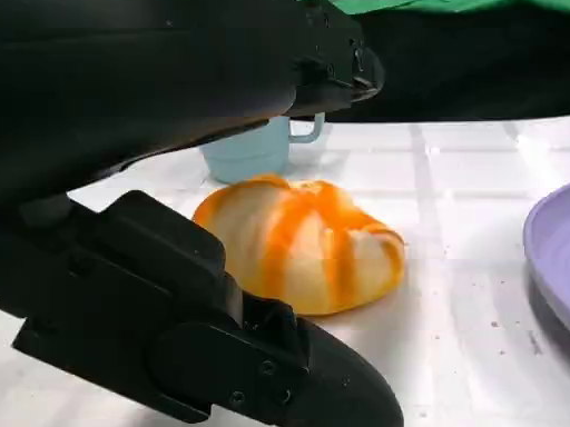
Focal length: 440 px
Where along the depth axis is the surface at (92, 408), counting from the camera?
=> In camera coordinates, the surface at (92, 408) has a depth of 16.7 cm.
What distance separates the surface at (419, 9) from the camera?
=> From where the picture was taken, the surface at (419, 9) is about 60.6 cm away.
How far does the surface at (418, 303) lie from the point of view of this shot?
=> The surface at (418, 303) lies at roughly 20.3 cm from the camera.
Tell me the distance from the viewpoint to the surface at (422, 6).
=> Measured from the camera, the surface at (422, 6) is 60.4 cm away.
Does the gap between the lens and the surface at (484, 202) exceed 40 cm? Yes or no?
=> No.
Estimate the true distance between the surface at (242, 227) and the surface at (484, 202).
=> As the crow flies, the surface at (242, 227) to the surface at (484, 202) is 17.7 cm.
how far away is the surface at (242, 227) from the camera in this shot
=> Relative to the camera, the surface at (242, 227) sits at a depth of 19.4 cm.
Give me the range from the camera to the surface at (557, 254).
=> The surface at (557, 254) sits 20.7 cm from the camera.
